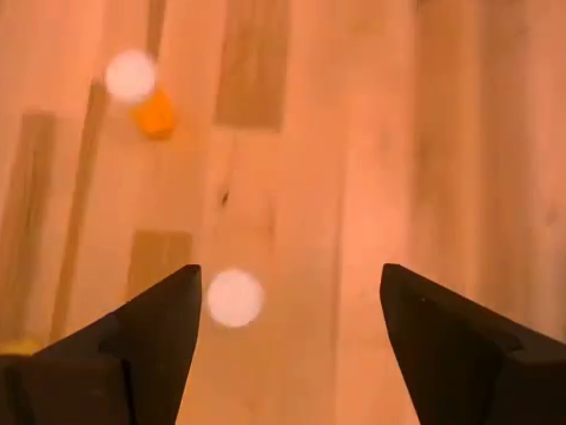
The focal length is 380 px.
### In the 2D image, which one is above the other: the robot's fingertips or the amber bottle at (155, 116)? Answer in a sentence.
In the 2D image, the amber bottle at (155, 116) is above the robot's fingertips.

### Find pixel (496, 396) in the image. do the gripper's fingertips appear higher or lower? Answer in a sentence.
In the image, the gripper's fingertips appear higher than pixel (496, 396).

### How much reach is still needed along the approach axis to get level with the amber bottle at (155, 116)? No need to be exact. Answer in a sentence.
In the gripper's forward direction, the gap from the tips to the amber bottle at (155, 116) measures 6 inches.

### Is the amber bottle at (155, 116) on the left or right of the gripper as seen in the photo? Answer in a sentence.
In this image, the amber bottle at (155, 116) sits on the gripper's left.

